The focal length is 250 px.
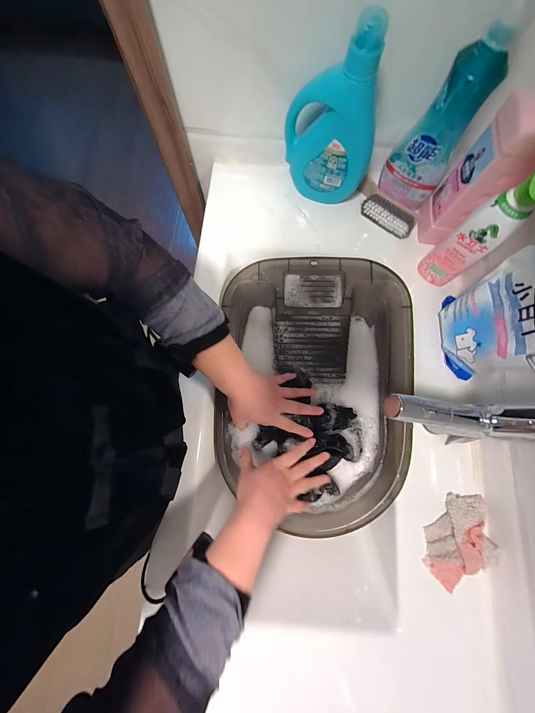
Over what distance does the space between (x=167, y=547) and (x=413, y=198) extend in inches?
28.90

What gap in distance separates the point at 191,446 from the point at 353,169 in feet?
1.801

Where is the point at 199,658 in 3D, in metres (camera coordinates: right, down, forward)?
(-0.060, 0.265, 0.218)

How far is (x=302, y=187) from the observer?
19.49 inches

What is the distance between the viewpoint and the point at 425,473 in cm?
40.4

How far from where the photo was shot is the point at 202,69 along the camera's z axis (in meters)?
0.450

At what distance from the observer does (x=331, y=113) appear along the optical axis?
387 millimetres

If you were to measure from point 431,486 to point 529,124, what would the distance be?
508 millimetres

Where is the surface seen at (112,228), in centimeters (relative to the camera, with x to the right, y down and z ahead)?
(-14.3, -11.8, 22.9)

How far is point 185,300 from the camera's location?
0.285 meters

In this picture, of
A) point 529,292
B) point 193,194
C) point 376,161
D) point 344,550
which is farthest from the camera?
point 193,194

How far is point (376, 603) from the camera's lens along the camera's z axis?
0.380 metres

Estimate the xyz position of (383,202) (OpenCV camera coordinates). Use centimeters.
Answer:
(22.2, -29.5, 47.7)

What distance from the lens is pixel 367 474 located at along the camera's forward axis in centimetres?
44.5

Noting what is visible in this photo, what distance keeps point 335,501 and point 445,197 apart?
1.860 ft

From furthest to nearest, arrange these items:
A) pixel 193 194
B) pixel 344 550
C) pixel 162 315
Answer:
pixel 193 194 > pixel 344 550 > pixel 162 315

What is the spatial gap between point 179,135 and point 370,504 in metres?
0.754

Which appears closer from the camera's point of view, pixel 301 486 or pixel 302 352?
pixel 301 486

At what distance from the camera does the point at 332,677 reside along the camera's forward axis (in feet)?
1.496

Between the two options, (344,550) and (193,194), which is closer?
(344,550)

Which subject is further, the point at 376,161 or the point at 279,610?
the point at 376,161

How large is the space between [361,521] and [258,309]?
42.0cm

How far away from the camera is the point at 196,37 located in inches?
15.37
